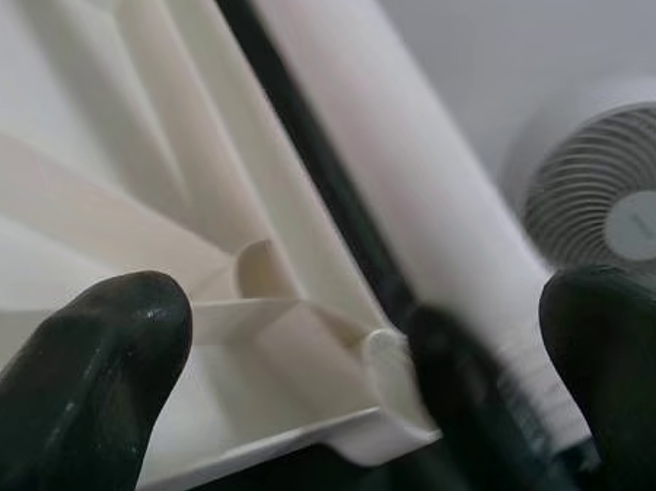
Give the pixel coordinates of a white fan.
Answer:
(646, 209)

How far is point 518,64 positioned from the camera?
87.5 cm

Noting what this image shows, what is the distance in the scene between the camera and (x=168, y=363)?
89 mm

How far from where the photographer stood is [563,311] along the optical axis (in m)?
0.095

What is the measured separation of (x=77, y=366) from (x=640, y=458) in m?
0.070

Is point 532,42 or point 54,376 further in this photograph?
point 532,42

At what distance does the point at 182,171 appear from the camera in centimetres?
24.3

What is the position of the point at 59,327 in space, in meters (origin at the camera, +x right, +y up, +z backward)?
(-0.033, -0.010, -0.071)

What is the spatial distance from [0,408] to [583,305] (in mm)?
79

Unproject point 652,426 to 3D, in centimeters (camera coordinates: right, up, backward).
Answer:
(4.0, -2.2, -7.3)

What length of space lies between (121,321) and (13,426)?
0.75 inches

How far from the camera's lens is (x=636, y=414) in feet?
0.249

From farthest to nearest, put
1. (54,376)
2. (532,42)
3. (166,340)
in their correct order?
(532,42)
(166,340)
(54,376)

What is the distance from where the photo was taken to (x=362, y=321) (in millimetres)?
213

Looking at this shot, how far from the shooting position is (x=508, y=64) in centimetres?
87.4

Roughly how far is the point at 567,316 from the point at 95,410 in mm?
71

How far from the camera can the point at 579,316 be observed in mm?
91
